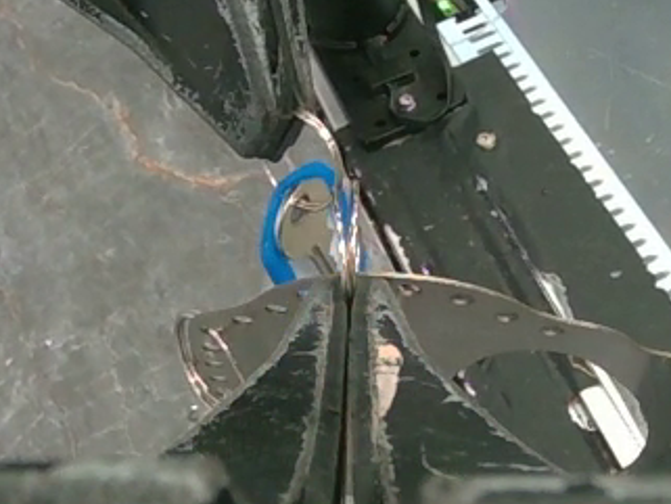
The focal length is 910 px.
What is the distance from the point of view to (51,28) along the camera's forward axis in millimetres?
652

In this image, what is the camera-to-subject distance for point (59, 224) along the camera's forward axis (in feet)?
1.827

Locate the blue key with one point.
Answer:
[291,231]

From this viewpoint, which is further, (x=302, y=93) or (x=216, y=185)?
(x=216, y=185)

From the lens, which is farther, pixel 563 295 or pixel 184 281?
pixel 184 281

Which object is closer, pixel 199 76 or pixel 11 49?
pixel 199 76

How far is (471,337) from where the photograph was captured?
0.167 meters

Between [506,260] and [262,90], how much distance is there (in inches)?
13.99

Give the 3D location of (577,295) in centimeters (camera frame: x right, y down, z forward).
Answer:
(12.4, 2.2, 45.9)

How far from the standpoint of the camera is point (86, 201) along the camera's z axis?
561mm

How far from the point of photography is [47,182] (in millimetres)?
577

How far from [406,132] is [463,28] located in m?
0.089

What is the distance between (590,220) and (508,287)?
0.189 ft

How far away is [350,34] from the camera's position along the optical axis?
1.798 ft

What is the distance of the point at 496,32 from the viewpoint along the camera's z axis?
561 millimetres

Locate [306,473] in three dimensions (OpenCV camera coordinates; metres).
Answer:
(-0.002, 0.018, 0.077)

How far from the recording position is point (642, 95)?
1.684 feet

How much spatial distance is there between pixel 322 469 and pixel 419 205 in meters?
0.433
